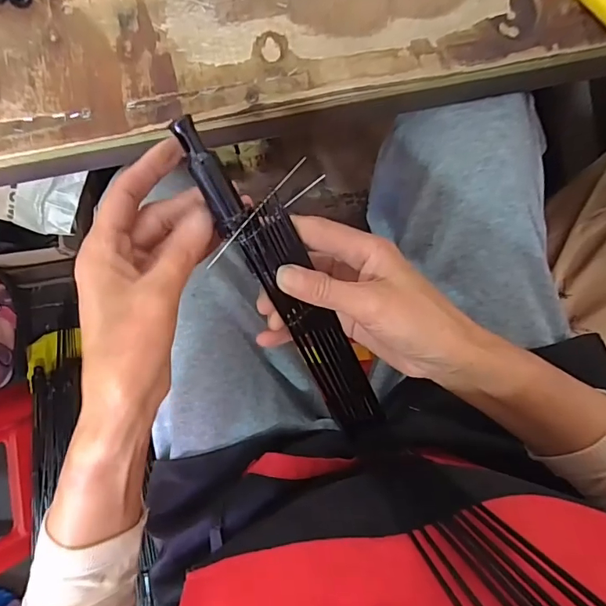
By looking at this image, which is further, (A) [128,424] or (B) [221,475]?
(B) [221,475]

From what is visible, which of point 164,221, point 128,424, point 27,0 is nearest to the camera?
point 128,424

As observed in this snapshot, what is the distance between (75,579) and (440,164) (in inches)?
16.24

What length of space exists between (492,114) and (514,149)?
3.3cm

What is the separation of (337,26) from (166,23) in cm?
12.7

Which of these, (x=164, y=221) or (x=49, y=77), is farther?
(x=49, y=77)

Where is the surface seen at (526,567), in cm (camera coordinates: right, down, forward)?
(8.7, 10.7, 19.0)

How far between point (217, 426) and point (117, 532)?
0.489 feet

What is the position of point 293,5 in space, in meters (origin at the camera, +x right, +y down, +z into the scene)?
(-0.011, -0.215, 0.352)

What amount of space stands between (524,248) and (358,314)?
20.3cm

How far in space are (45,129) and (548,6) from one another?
369mm

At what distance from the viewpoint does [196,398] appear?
41.0cm

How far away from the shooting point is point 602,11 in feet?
1.133

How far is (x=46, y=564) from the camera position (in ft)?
0.866

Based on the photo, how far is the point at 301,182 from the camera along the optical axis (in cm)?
107.5

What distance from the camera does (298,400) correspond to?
1.641ft

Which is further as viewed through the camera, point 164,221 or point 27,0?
point 27,0

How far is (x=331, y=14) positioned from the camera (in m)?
0.353

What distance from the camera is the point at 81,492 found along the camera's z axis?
249mm

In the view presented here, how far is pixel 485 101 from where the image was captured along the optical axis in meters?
0.401

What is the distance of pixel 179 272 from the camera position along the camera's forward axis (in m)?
0.247

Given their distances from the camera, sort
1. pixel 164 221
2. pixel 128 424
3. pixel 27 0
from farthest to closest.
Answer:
pixel 27 0 → pixel 164 221 → pixel 128 424

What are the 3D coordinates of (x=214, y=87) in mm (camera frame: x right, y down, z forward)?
(-70, -159, 346)
